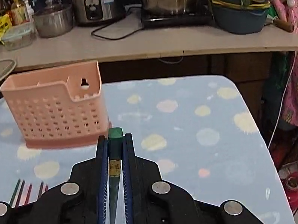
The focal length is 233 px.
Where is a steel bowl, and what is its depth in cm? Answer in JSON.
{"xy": [53, 19], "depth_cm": 94.1}
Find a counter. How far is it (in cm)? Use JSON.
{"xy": [134, 47], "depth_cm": 74.6}
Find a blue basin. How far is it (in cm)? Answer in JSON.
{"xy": [239, 13], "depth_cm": 67.1}
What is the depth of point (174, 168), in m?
0.36
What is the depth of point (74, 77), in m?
0.44
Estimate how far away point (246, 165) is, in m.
0.33
